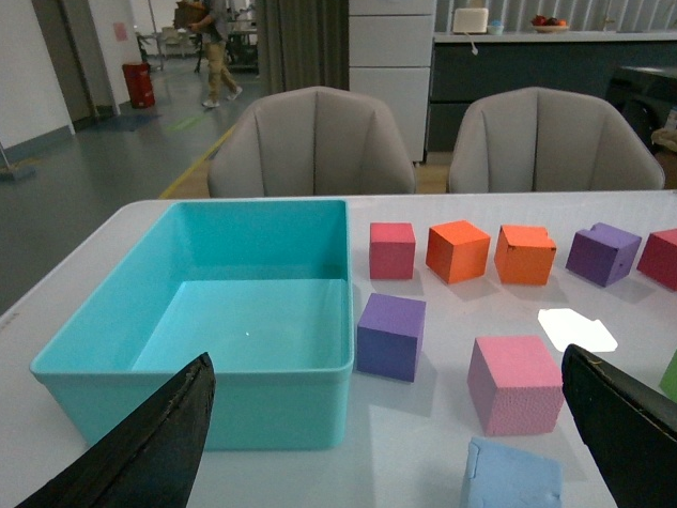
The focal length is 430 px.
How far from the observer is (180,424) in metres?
0.081

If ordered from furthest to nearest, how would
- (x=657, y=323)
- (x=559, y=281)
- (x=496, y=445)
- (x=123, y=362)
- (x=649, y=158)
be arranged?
(x=649, y=158)
(x=559, y=281)
(x=657, y=323)
(x=123, y=362)
(x=496, y=445)

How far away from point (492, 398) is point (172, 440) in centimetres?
32.5

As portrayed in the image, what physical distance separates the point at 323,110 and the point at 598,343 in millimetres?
796

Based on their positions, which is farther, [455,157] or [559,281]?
[455,157]

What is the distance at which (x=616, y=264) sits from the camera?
54.6 cm

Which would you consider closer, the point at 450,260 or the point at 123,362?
the point at 123,362

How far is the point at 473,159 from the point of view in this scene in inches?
38.15

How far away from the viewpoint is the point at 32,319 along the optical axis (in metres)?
0.526

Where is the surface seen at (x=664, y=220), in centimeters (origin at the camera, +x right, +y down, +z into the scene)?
(56.8, -5.8, 73.8)

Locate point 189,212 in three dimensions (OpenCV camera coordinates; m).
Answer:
(-0.203, -0.057, 0.582)

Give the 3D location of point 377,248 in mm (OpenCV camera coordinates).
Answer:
(51, -7, 565)

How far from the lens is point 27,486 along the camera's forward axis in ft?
1.107

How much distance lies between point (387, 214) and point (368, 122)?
0.343m

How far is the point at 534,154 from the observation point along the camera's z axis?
1.021 m

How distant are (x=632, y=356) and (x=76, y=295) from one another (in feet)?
2.230

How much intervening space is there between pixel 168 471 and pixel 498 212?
0.783 metres

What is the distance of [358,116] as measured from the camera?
1024 mm

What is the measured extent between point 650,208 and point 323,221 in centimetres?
63.6

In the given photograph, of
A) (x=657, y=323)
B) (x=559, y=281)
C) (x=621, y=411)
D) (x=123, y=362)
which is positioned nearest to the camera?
(x=621, y=411)

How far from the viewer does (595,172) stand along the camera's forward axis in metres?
0.974

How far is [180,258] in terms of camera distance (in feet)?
1.913

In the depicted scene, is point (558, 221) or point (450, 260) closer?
point (450, 260)
